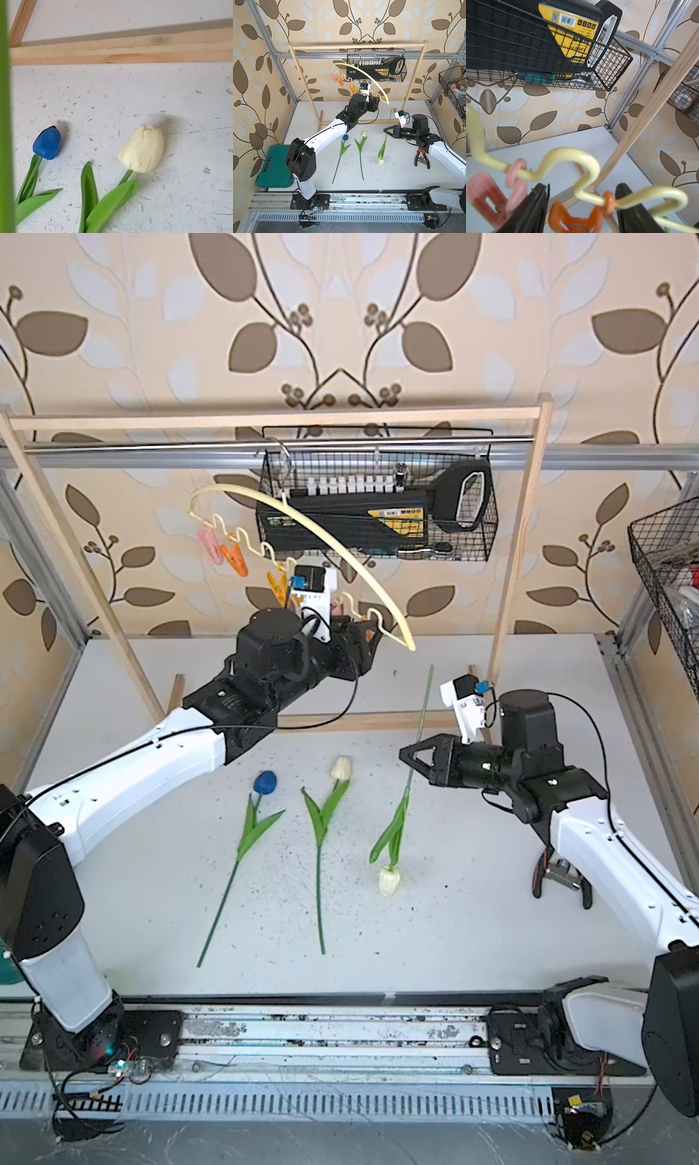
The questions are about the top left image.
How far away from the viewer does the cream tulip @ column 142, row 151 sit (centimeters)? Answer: 29.9 cm
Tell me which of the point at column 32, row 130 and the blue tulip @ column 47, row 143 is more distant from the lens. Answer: The point at column 32, row 130
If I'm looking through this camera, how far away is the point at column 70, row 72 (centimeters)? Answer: 43.6 cm
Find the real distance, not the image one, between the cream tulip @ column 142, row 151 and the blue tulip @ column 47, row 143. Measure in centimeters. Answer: 12.7 cm
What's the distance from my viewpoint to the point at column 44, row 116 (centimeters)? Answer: 43.1 cm
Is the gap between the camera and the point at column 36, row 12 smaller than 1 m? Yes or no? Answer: Yes
